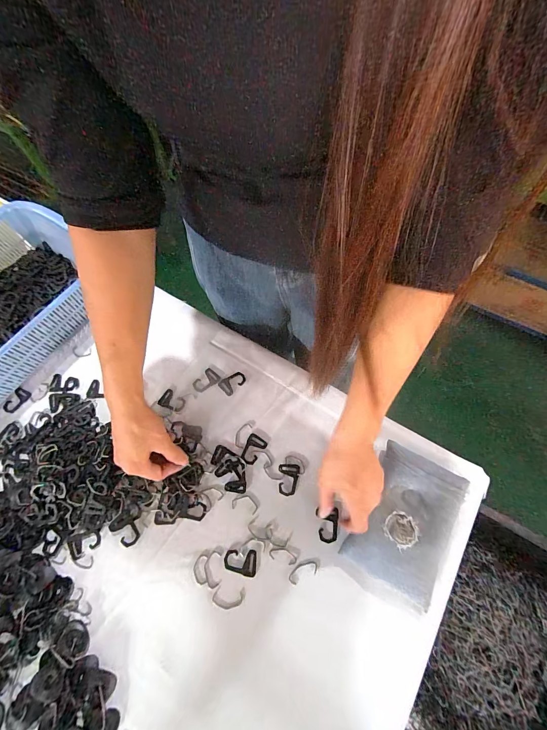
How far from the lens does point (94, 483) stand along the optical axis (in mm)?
439

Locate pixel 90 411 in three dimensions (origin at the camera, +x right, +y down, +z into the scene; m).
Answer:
(-0.292, 0.074, 0.497)

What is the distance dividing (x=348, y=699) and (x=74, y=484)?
42.6cm

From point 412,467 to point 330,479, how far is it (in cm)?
13.1

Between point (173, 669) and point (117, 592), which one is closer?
point (173, 669)

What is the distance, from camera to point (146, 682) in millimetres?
362

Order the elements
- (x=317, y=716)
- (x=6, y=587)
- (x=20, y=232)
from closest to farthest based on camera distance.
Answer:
(x=317, y=716) < (x=6, y=587) < (x=20, y=232)

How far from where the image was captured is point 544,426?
3.654ft

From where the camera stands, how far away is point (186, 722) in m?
0.345

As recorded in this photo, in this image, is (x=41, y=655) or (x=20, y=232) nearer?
(x=41, y=655)

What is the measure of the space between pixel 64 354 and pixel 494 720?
82.3 cm

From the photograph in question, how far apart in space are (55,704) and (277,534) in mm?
300

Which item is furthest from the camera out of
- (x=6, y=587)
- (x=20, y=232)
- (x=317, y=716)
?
(x=20, y=232)

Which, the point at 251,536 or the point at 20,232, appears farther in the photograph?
the point at 20,232

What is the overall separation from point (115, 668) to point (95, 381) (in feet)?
1.245

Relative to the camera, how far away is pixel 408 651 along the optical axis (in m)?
0.367

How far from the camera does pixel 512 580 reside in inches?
19.87

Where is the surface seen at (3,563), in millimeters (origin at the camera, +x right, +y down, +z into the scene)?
(-349, 257, 402)

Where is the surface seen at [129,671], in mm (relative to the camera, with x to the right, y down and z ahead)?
(-170, 362, 368)

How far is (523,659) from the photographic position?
1.382ft

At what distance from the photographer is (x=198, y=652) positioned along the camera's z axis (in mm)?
369

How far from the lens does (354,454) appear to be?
0.342 meters

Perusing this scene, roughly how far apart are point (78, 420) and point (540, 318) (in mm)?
1496
